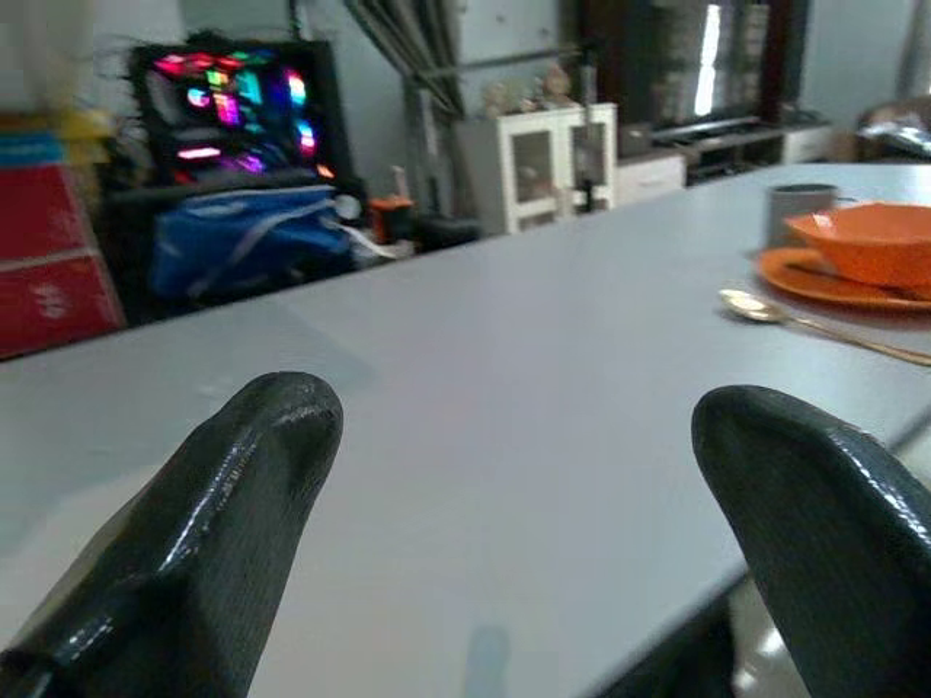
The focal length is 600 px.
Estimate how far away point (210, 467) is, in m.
0.07
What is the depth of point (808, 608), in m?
0.07
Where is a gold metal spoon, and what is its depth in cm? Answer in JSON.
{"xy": [745, 304], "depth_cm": 53.0}
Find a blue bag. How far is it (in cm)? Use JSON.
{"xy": [221, 243], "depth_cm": 85.7}
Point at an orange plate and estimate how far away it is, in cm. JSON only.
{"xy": [796, 269], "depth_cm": 60.4}
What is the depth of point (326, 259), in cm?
92.4
